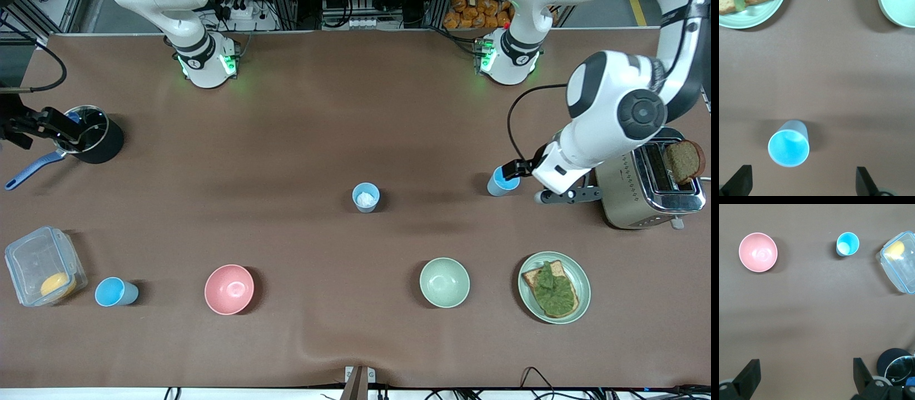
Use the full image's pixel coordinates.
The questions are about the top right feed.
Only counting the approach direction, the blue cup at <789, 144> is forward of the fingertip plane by 0.235 m.
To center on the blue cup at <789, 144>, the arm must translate left.
